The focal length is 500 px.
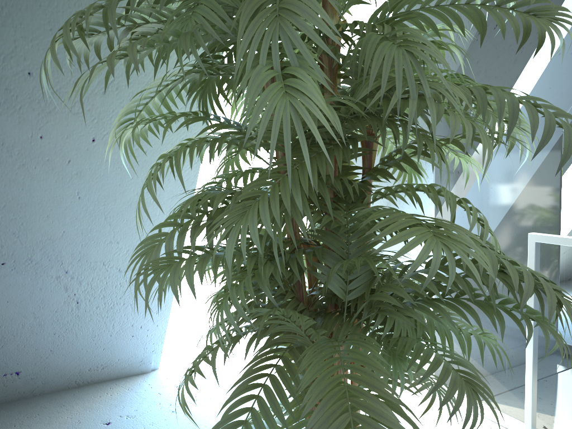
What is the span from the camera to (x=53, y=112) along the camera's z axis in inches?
62.5

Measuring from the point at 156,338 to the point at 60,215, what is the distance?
101cm

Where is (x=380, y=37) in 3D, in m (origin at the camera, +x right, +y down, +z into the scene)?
(0.13, -0.24, 0.68)

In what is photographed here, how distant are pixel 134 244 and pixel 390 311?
1.47 metres

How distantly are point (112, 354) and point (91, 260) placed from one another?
0.72m

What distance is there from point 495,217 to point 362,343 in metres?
1.48

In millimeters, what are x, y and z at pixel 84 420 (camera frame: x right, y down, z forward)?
(-917, 938, 2251)

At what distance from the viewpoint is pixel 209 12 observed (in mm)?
789

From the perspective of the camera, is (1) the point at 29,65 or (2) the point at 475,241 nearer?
(2) the point at 475,241

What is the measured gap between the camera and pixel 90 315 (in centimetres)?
229

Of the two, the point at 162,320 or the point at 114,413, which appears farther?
the point at 162,320

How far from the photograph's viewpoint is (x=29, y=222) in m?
1.82

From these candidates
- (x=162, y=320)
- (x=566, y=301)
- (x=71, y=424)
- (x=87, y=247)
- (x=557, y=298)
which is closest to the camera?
(x=566, y=301)

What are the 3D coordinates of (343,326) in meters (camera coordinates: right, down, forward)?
(0.11, 0.21, 0.95)

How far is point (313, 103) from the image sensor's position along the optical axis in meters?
0.68

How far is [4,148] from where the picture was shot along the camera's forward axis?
1.60 m

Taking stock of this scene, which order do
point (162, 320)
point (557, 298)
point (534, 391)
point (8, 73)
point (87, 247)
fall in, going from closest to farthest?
point (557, 298), point (8, 73), point (534, 391), point (87, 247), point (162, 320)

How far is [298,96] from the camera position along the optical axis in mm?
639

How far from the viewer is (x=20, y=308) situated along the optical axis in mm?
2083

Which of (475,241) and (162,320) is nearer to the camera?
(475,241)

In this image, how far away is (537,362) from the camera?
184 cm

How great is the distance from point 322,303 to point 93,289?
1.49 m

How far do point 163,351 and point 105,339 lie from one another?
62 cm
